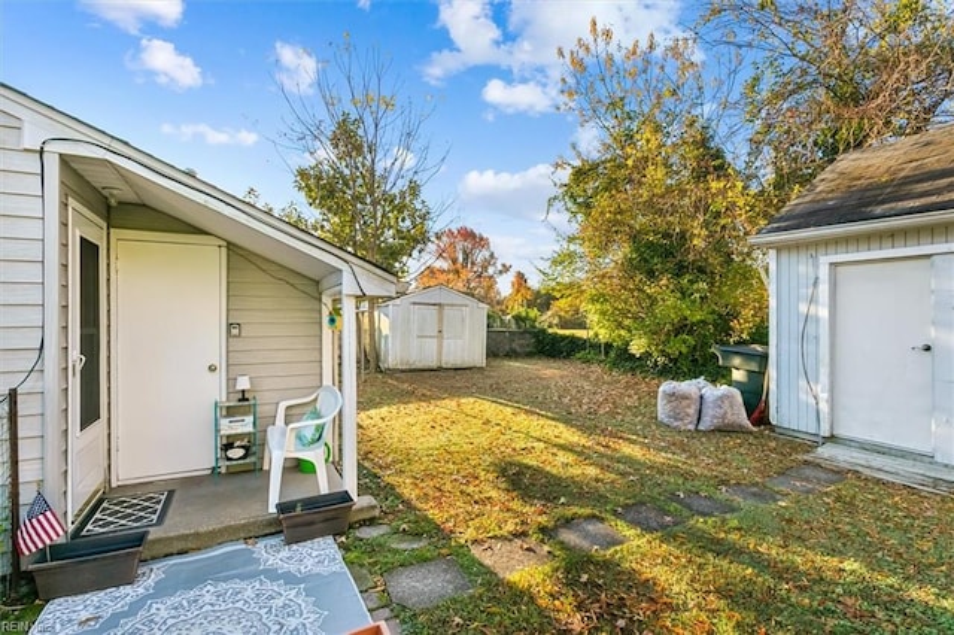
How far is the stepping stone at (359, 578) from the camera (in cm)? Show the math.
Edges: (353, 565), (367, 591)
Actual span ≈ 17.5 cm
Apparent span = sqrt((367 - 353)^2 + (591 - 565)^2) = 30 px
Focal length ≈ 440 px
Distance = focal length * actual span / apparent span = 440 * 17.5 / 30 = 256.7 cm
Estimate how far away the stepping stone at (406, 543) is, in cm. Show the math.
Edges: (389, 543), (428, 543)
Actual span ≈ 27.4 cm
Apparent span = 428 - 389 = 39 px
Distance = focal length * actual span / apparent span = 440 * 27.4 / 39 = 309.1 cm
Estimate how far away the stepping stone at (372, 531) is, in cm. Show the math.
Edges: (354, 533), (391, 529)
Actual span ≈ 27.3 cm
Apparent span = sqrt((391 - 354)^2 + (533 - 529)^2) = 37 px
Distance = focal length * actual span / apparent span = 440 * 27.3 / 37 = 324.6 cm
